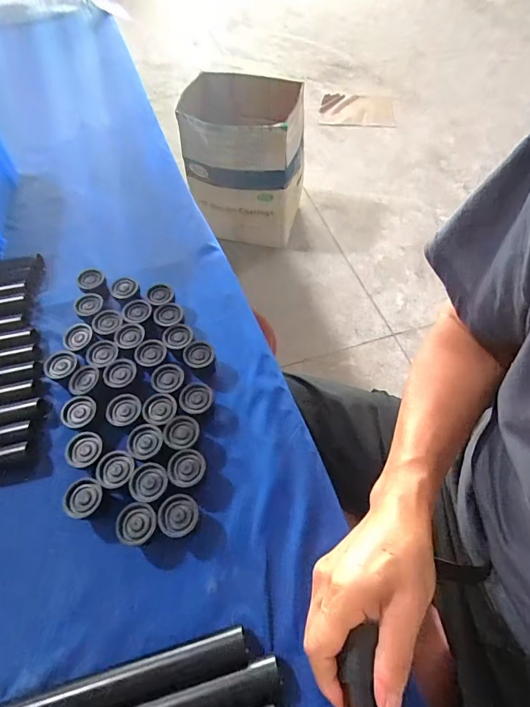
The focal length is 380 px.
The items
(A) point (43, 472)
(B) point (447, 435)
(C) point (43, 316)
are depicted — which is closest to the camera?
(B) point (447, 435)

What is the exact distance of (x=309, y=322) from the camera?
52.19 inches

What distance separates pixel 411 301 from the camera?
4.561ft

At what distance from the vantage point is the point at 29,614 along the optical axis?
0.33 m

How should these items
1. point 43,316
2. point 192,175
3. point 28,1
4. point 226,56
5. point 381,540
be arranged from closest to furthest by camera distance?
point 381,540, point 43,316, point 28,1, point 192,175, point 226,56

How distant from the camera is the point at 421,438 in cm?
33.4

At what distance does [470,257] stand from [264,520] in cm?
30.5

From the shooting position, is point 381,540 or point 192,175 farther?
point 192,175

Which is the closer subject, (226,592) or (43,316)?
(226,592)

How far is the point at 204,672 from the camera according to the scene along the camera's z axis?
0.970 feet

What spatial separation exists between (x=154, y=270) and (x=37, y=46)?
36.00 inches

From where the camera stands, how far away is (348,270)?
1.46 m

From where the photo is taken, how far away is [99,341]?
441 mm

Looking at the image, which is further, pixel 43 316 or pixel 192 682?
pixel 43 316

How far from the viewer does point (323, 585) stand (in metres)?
0.28

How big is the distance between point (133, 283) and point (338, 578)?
0.39 meters

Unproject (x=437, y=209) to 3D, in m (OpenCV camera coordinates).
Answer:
(0.682, -0.570, 1.521)

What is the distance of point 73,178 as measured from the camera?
25.50 inches

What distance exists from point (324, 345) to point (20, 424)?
994 mm

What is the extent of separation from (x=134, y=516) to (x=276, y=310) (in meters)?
1.03

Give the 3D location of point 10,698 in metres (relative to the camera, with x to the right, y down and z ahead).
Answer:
(-0.196, 0.266, 0.297)

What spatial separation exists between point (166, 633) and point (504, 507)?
309mm

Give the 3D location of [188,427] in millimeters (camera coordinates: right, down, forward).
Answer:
(-77, 74, 389)
